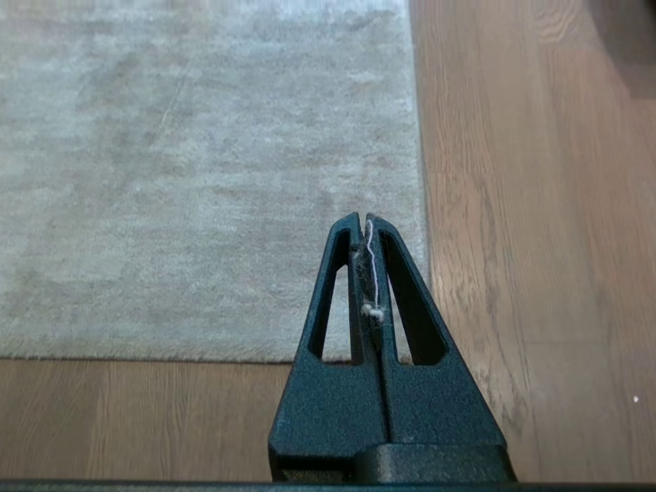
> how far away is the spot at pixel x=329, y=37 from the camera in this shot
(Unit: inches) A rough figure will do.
36
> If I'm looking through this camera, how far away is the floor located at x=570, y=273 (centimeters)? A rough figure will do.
74
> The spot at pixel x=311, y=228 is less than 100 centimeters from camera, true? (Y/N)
Y
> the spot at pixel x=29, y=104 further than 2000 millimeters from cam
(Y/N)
N
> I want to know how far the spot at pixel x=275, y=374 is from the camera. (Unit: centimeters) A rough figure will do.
66
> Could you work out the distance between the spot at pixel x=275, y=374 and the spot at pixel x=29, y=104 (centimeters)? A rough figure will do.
68
